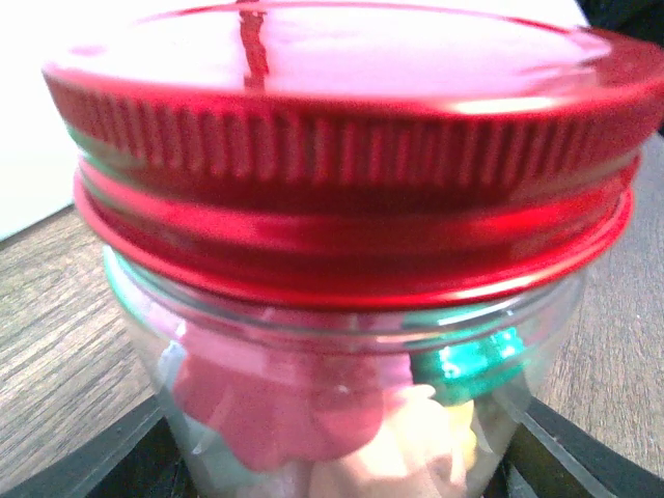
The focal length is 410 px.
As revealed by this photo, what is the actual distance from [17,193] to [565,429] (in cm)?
24.6

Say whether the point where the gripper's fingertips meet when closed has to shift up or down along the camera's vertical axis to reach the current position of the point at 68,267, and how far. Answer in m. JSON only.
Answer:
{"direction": "up", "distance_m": 0.028}

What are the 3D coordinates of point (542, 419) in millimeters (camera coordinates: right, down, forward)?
(35, 28, 68)

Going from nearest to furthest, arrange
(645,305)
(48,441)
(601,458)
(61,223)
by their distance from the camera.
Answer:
1. (601,458)
2. (48,441)
3. (645,305)
4. (61,223)

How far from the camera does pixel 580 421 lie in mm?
134

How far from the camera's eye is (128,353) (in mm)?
150

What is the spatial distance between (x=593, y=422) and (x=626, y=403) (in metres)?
0.016

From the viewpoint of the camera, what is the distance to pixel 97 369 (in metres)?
0.144

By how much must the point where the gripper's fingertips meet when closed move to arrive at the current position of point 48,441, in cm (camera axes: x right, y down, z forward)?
(-8.9, 2.3, 2.9)

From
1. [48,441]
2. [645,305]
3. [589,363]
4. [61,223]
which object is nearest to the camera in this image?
[48,441]

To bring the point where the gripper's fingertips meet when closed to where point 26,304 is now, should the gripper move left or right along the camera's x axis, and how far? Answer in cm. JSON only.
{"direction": "left", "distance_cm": 13.0}

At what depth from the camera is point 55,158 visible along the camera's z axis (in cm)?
21.2

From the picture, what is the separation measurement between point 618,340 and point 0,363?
0.235 m

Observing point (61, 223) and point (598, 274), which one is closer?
point (598, 274)

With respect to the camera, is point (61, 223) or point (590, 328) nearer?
point (590, 328)

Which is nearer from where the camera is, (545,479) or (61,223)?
(545,479)

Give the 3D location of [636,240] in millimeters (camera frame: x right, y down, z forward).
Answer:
(161, -7, 216)

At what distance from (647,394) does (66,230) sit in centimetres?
26.7

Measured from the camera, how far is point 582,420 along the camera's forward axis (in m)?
0.134

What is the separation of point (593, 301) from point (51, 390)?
0.712ft

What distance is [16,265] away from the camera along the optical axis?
0.187m

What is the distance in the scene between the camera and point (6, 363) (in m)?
0.145

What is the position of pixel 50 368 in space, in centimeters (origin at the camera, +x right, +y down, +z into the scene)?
(-10.3, 4.2, 14.4)

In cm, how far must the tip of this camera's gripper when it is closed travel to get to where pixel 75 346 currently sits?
11.5

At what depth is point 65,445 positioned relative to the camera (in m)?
0.123

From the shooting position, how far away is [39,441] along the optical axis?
0.124 m
